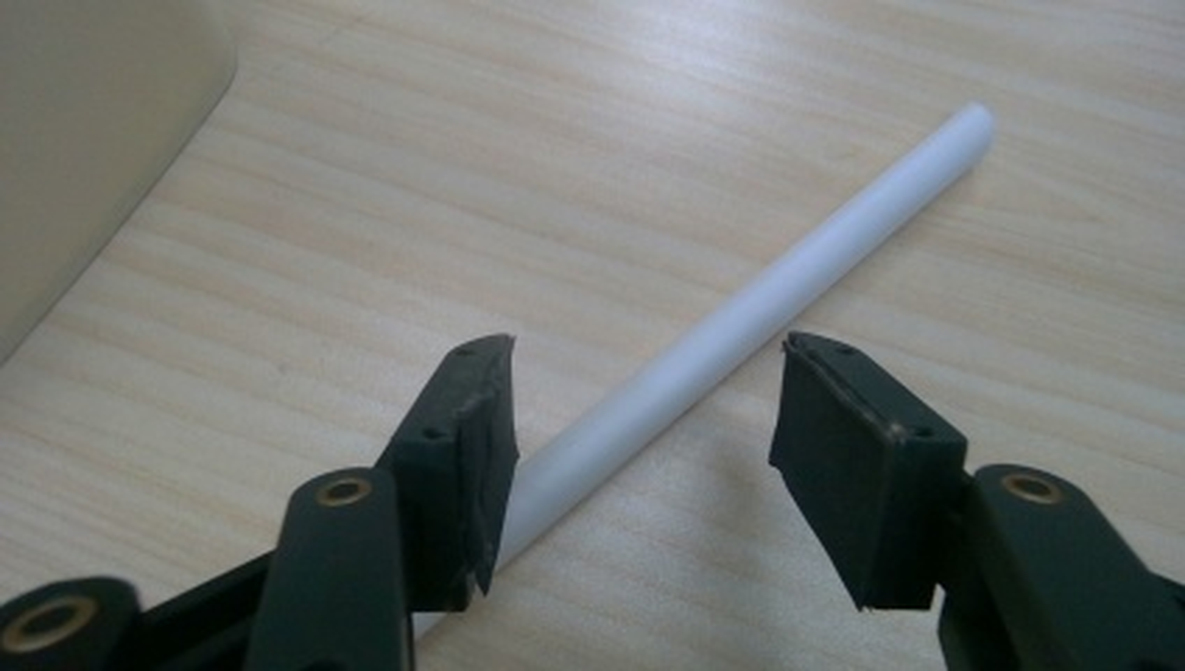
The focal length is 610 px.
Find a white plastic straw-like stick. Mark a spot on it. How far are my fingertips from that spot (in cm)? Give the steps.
Where the fingertips would meet: pixel (639, 382), depth ≈ 11.2 cm
White plastic straw-like stick: pixel (591, 451), depth ≈ 11.6 cm
Ahead = object depth - fingertip depth = 11.6 - 11.2 = 0.4 cm
Right of the fingertips ≈ -0.9 cm
Down from the fingertips ≈ 1.4 cm
Distance = √(ahead² + right² + down²) = √(0.4² + (-0.9)² + 1.4²) = 1.7 cm
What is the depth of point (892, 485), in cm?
6.9
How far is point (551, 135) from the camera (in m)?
0.154
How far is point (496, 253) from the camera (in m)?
0.139
